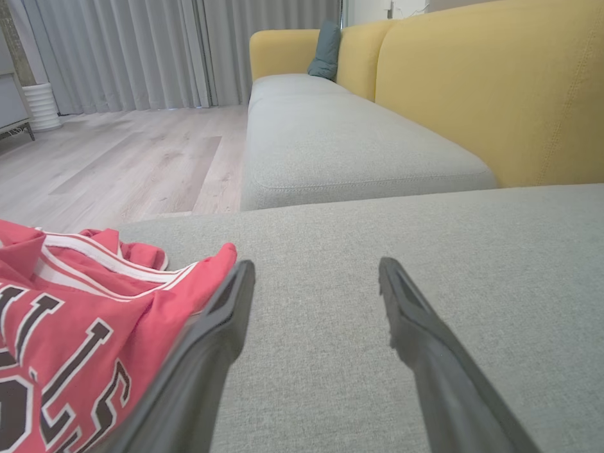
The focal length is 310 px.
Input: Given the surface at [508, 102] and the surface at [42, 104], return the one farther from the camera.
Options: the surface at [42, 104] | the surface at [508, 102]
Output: the surface at [42, 104]
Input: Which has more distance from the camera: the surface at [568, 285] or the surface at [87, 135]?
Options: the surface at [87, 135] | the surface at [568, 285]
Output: the surface at [87, 135]
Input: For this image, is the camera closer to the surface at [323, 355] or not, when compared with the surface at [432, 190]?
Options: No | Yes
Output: Yes
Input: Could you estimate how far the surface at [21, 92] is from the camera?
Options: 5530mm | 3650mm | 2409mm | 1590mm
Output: 2409mm
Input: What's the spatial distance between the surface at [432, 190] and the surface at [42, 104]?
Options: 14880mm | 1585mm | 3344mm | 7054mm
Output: 3344mm
